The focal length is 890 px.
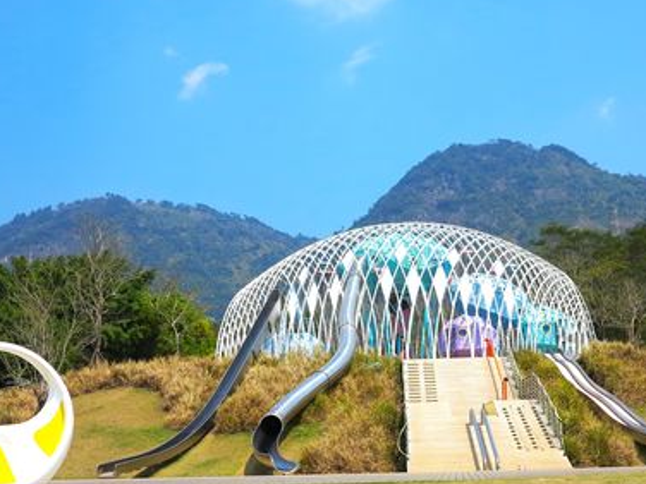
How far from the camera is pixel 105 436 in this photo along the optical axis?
27.4m

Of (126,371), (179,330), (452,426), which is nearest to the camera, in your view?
(452,426)

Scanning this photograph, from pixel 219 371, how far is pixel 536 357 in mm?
11177

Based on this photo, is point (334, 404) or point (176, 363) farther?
point (176, 363)

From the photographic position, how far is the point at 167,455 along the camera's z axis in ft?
78.1

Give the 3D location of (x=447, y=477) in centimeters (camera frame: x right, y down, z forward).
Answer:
(228, 433, 1609)

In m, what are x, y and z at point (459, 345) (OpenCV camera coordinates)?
(5.11, 3.89, 32.88)

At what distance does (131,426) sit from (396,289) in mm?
11290

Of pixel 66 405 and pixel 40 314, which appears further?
pixel 40 314

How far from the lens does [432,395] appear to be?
85.1 feet

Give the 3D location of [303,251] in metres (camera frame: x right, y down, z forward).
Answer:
(-0.84, 0.41, 38.19)

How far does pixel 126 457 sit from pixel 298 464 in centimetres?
589

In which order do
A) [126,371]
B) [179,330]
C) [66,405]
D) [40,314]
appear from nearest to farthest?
[66,405]
[126,371]
[40,314]
[179,330]

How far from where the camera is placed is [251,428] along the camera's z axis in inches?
1009

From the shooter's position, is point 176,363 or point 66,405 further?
point 176,363

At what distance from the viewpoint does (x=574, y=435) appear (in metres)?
21.2

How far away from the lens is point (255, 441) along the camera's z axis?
71.8ft

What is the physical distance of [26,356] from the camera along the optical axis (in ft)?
48.1

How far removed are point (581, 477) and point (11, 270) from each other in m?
53.9

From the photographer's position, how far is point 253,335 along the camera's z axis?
1226 inches

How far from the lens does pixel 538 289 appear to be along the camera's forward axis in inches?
1434

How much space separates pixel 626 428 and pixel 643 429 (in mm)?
677

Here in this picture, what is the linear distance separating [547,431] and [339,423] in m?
5.32
